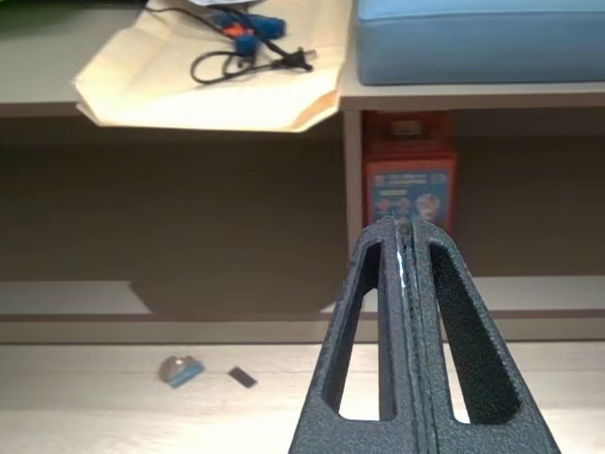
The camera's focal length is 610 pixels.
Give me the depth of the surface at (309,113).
~65.4 cm
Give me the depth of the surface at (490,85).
~69.1 cm
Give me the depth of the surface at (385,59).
~68.6 cm
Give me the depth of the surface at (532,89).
~68.1 cm
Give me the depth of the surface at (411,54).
~67.9 cm
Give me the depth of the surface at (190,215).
~111.1 cm
